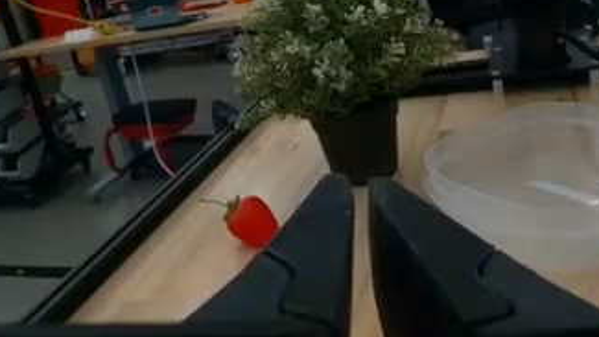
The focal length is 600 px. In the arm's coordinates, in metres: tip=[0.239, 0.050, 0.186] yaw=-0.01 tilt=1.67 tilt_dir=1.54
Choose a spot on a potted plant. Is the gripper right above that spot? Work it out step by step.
Potted plant: at (343, 41)
Going straight down, the gripper lands: below the image
Gap right in the image ~ 0.016 m
Gap up in the image ~ 0.397 m
Image right, in the arm's axes = (cos(yaw), sin(yaw)) = (cos(-0.01), sin(-0.01)) = (1.000, -0.010)
Image up, in the arm's axes = (-sin(yaw), cos(yaw)) = (0.010, 1.000)
Move = gap right * image right + gap up * image up = 0.016 * (1.000, -0.010) + 0.397 * (0.010, 1.000) = (0.020, 0.397) m
New position = tip + move = (0.239, 0.050) + (0.020, 0.397) = (0.259, 0.447) m
Length of the move = sqrt(0.020**2 + 0.397**2) = 0.398 m
Lined up (within 0.02 m)? 0.398 >= 0.02, so no
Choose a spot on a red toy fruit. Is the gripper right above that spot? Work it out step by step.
Red toy fruit: at (249, 218)
Going straight down, the gripper lands: below the image
Gap right in the image ~ -0.087 m
Gap up in the image ~ 0.359 m
Image right, in the arm's axes = (cos(yaw), sin(yaw)) = (cos(-0.01), sin(-0.01)) = (1.000, -0.010)
Image up, in the arm's axes = (-sin(yaw), cos(yaw)) = (0.010, 1.000)
Move = gap right * image right + gap up * image up = -0.087 * (1.000, -0.010) + 0.359 * (0.010, 1.000) = (-0.083, 0.360) m
New position = tip + move = (0.239, 0.050) + (-0.083, 0.360) = (0.156, 0.410) m
Length of the move = sqrt((-0.083)**2 + 0.360**2) = 0.369 m
Lined up (within 0.02 m)? 0.369 >= 0.02, so no
